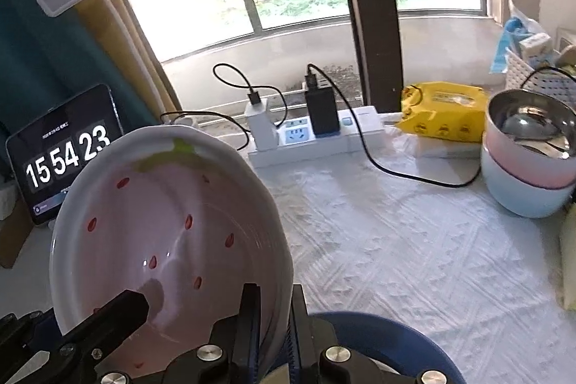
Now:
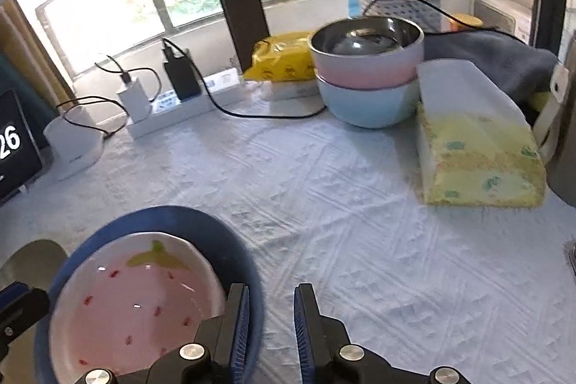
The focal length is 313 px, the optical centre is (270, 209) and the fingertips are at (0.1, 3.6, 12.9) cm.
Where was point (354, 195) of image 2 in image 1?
[508, 291]
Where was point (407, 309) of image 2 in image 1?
out of view
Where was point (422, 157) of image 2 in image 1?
[568, 261]
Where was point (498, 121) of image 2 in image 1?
out of view
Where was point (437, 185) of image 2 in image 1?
out of view
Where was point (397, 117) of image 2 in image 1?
[550, 212]
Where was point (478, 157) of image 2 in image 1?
out of view
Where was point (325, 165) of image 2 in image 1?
[481, 252]
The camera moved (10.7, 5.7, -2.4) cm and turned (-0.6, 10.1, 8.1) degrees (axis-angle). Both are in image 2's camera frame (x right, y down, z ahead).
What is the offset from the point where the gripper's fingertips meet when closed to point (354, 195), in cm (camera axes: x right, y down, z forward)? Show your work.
In image 1: (508, 291)
Lens distortion: too large to triangulate
Depth by eye ≈ 27.8 cm
Right of the camera ≈ 7.7 cm
Down from the camera ≈ -1.3 cm
Offset = (right, down, depth) - fingertips = (7.7, -1.3, 27.8) - (0.1, 3.6, 12.9) = (7.6, -4.9, 14.9) cm
Between the fingers? no
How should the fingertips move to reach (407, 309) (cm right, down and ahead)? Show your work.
In image 1: out of view, so can't triangulate
Depth by eye ≈ 20.0 cm
Right of the camera ≈ 9.8 cm
Down from the camera ≈ 7.1 cm
Offset = (right, down, depth) - fingertips = (9.8, 7.1, 20.0) - (0.1, 3.6, 12.9) = (9.7, 3.5, 7.1) cm
Between the fingers? no
